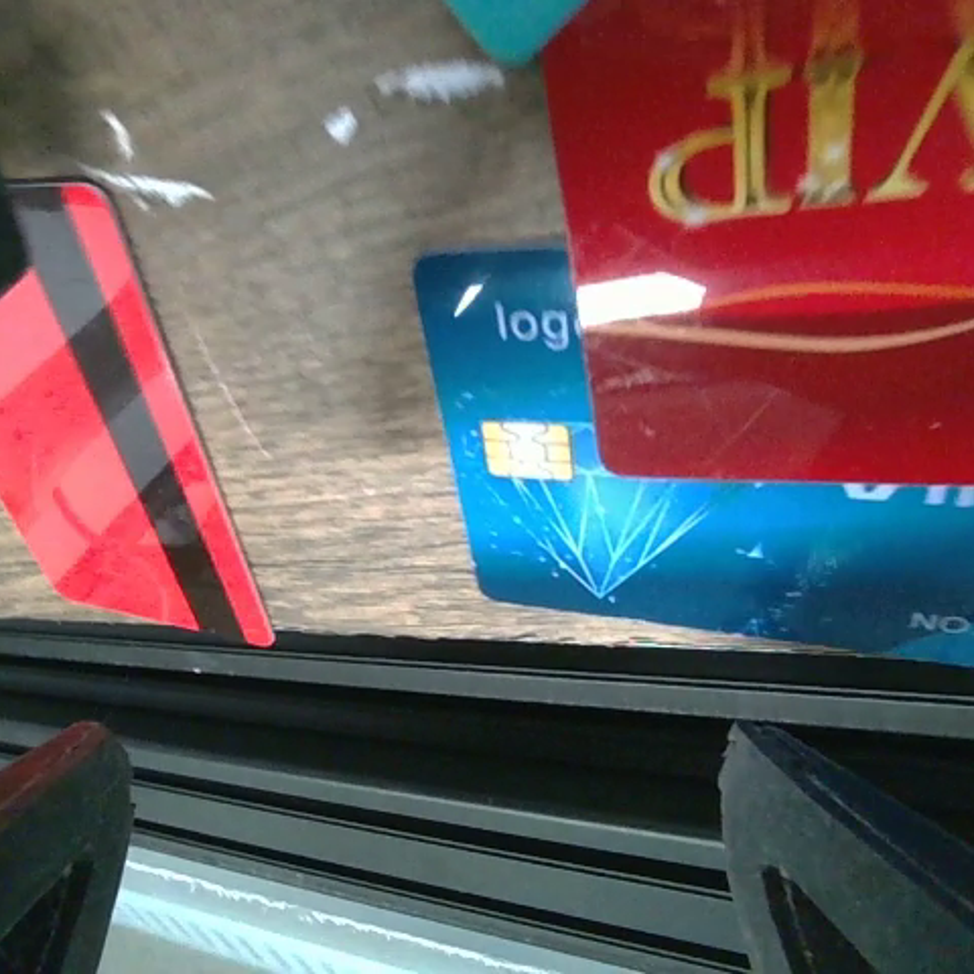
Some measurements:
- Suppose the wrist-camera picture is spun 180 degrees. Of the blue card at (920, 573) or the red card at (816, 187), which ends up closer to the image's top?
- the blue card
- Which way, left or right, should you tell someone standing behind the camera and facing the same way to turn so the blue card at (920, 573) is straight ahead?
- right
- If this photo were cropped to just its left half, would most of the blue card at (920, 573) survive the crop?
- no
